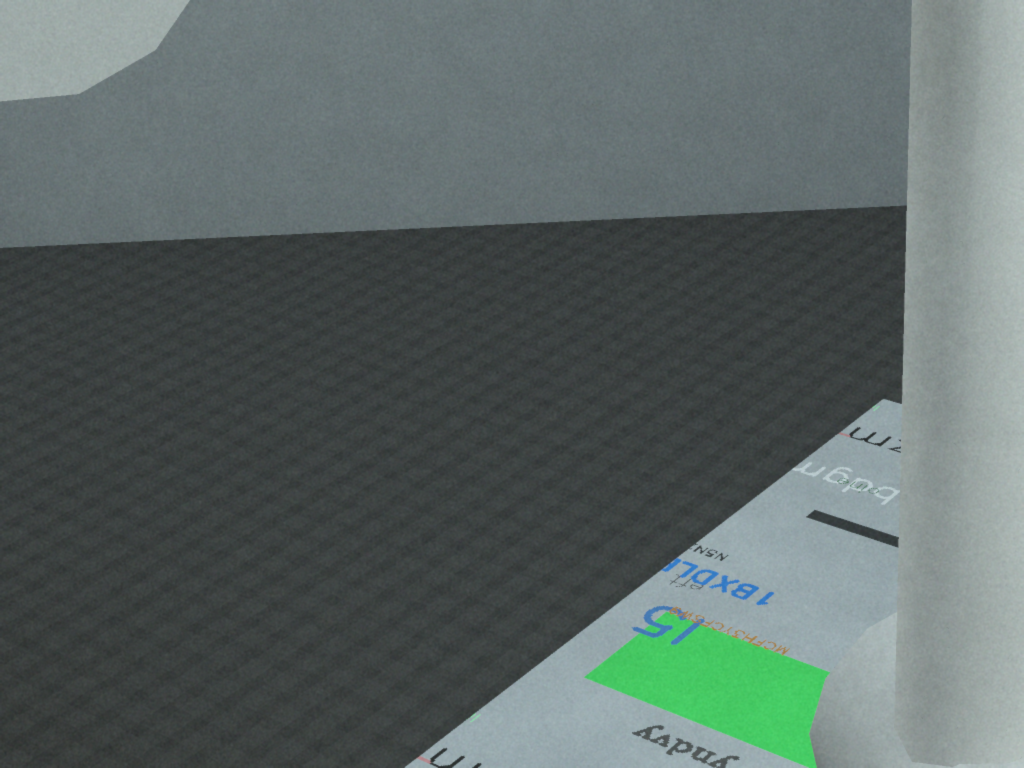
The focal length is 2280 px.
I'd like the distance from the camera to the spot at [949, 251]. Roughly 20.1in.
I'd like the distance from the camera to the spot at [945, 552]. Roughly 21.4in.
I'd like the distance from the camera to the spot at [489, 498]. Roughly 104.5in.
